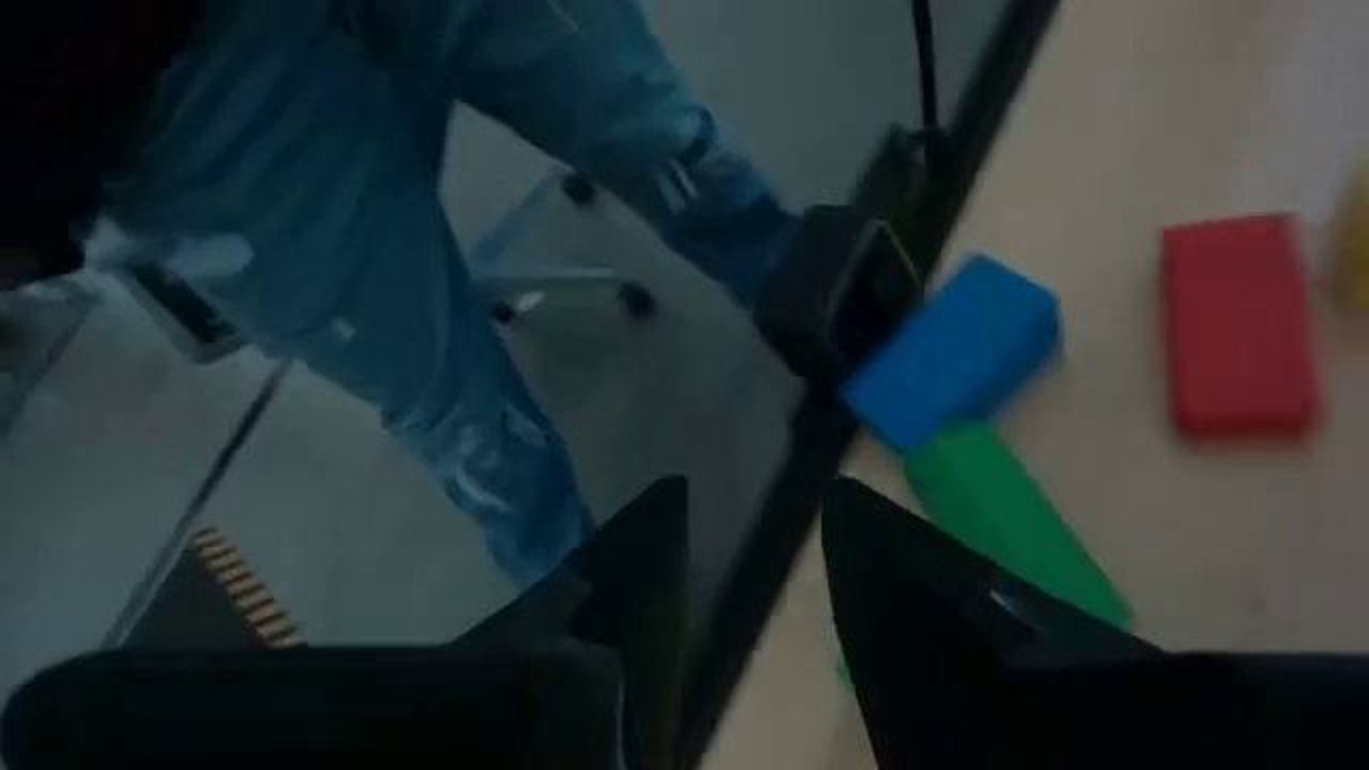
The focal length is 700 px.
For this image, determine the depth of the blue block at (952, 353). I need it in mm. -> 200 millimeters
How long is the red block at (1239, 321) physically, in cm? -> 6.3 centimeters
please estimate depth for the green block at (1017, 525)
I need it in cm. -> 17.4 centimeters
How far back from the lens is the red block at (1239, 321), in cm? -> 18.3 centimeters
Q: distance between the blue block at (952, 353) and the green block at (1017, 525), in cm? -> 5.2 centimeters
